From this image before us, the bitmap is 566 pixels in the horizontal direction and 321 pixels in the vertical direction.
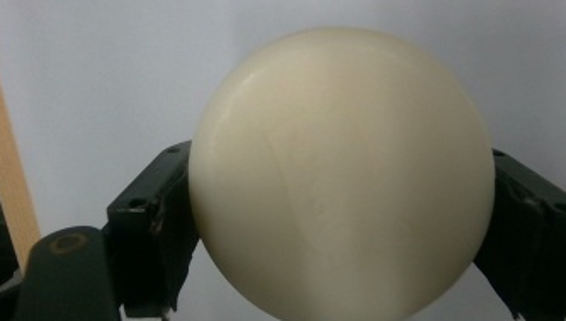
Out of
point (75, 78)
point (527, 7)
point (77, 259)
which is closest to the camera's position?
point (77, 259)

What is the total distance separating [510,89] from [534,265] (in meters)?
0.080

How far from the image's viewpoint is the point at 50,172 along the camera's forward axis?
0.149 meters

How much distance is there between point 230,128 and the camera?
0.070m

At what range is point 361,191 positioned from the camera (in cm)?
6.9

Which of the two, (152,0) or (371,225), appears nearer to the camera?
(371,225)

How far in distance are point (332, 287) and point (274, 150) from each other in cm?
2.9

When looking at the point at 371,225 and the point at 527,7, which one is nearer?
the point at 371,225

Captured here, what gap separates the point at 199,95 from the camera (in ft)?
0.452

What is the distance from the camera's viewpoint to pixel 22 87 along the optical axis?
0.143m

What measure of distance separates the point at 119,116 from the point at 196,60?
0.037m

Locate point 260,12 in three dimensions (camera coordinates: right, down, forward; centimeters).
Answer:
(-0.8, -5.3, 13.0)

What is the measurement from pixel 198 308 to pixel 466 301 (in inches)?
4.24

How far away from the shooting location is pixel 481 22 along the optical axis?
0.405ft

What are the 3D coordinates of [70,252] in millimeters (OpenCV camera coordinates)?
(-36, 16, 64)

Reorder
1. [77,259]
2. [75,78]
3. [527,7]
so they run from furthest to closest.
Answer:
[75,78], [527,7], [77,259]

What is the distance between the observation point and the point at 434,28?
0.125m

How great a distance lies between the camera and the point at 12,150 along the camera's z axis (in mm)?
168

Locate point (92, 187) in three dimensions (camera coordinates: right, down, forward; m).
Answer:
(-0.076, 0.011, 0.149)

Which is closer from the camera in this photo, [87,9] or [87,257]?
[87,257]

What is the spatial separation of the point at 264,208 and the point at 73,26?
116mm

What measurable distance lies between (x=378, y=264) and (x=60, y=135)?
133 mm

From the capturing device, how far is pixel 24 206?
0.173m
